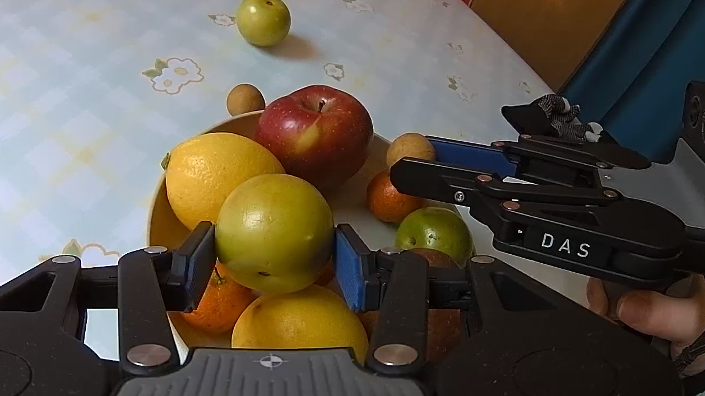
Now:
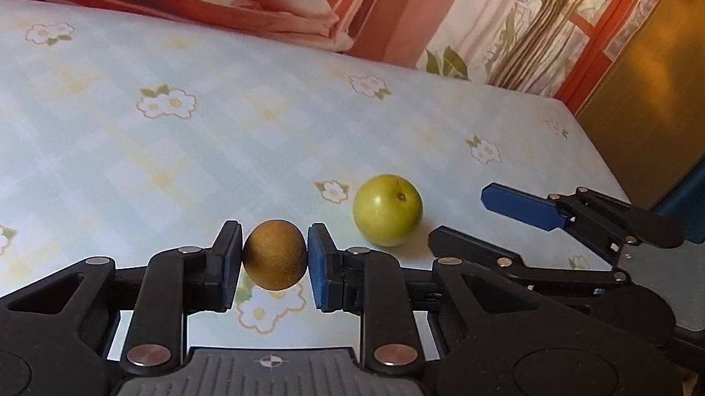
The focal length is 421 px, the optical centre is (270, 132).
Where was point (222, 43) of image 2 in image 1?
out of view
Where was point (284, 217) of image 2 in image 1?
[185, 33]
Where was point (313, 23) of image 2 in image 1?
out of view
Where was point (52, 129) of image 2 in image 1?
[12, 1]
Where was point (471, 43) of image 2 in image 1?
out of view
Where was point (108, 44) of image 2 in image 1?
out of view
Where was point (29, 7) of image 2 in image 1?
out of view
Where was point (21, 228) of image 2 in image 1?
out of view
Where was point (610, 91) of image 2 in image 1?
out of view
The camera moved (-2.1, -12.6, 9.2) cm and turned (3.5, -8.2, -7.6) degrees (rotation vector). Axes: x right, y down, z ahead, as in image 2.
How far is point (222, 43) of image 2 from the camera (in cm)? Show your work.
Match in image 1: out of view, so can't triangulate
Depth by eye: about 38.8 cm
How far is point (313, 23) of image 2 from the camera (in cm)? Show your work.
Match in image 1: out of view, so can't triangulate
Depth by eye: about 50.6 cm
